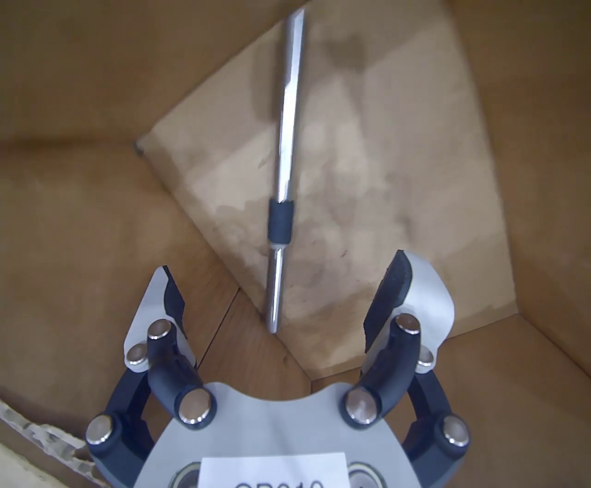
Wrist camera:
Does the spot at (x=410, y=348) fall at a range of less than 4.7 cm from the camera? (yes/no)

no

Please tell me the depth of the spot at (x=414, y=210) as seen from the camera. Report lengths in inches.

Maybe 7 in.

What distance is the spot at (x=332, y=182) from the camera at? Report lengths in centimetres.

Approximately 17 cm.

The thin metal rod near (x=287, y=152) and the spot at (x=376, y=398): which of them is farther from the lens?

The thin metal rod near (x=287, y=152) is the farther one.

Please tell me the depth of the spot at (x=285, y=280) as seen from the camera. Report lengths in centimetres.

21 cm from the camera.

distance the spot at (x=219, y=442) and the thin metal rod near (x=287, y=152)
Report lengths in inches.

Around 6 in, point to point.

